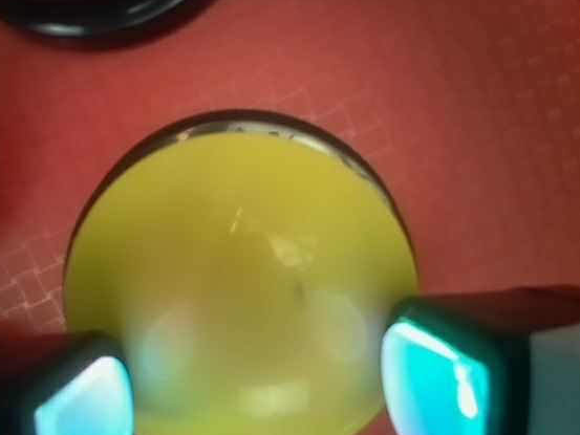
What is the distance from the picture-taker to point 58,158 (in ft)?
0.290

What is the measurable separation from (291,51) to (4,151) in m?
0.084

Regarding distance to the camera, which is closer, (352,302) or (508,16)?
(352,302)

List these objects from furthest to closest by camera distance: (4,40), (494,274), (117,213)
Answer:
(494,274) → (4,40) → (117,213)

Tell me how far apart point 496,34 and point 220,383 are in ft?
0.390

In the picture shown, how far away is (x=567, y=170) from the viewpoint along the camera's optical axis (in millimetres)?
108

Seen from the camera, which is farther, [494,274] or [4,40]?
[494,274]

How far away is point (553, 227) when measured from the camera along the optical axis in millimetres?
109

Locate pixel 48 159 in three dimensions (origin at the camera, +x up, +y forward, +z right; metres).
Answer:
(0.016, 0.088, -0.066)

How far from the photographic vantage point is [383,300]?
0.218 feet

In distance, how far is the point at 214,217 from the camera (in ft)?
0.198

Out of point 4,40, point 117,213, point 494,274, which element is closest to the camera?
point 117,213

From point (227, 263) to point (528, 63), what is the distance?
10.8cm

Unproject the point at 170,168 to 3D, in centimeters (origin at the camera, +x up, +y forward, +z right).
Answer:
(0.9, 6.0, -2.1)

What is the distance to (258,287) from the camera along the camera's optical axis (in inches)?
2.42

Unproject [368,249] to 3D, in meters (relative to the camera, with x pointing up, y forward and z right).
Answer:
(-0.006, 0.065, 0.015)

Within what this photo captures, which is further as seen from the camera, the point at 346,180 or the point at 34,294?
the point at 34,294

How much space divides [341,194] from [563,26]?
0.338 ft

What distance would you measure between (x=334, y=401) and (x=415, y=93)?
8.3 centimetres

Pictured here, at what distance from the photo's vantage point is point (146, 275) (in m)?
0.060

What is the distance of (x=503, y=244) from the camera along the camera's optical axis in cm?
10.7

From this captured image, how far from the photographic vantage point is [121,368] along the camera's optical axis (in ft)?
0.191
